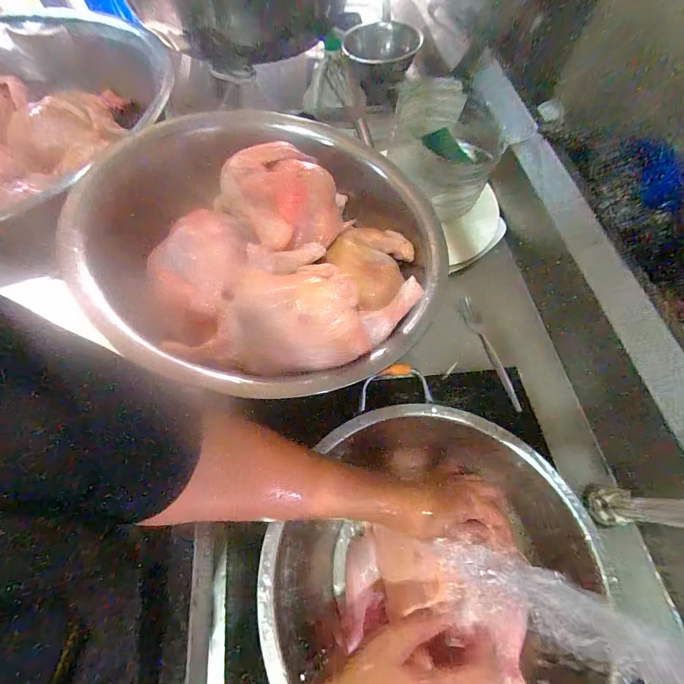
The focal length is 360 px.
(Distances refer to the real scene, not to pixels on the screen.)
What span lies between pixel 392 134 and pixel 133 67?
49.4 centimetres

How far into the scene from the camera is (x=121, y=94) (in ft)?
2.30

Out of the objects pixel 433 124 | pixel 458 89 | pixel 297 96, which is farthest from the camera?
pixel 297 96

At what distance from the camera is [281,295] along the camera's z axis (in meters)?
0.32

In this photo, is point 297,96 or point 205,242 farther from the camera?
point 297,96

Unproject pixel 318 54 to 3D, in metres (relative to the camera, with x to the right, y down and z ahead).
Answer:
(-0.060, -0.748, 0.930)

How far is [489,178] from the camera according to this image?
58.0 cm

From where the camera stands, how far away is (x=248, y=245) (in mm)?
442

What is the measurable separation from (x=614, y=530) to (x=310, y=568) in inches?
15.22

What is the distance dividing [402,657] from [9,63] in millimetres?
1106

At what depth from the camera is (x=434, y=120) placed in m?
0.61

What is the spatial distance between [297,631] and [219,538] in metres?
0.13

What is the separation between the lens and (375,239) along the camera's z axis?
48.1 centimetres

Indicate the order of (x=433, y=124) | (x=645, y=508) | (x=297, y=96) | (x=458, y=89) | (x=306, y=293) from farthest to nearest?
1. (x=297, y=96)
2. (x=433, y=124)
3. (x=458, y=89)
4. (x=645, y=508)
5. (x=306, y=293)

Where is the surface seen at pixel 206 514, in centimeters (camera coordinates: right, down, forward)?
(-11.6, 14.8, 30.6)

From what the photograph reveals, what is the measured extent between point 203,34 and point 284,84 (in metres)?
0.18

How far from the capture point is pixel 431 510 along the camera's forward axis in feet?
1.22

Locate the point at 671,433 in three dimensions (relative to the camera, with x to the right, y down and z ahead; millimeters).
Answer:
(427, 119, 465)

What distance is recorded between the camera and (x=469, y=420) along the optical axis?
0.46 m

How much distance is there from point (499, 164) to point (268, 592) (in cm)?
65.3

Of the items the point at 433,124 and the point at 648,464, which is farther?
the point at 433,124

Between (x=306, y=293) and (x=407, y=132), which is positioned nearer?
(x=306, y=293)

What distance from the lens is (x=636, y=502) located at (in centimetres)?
45.4
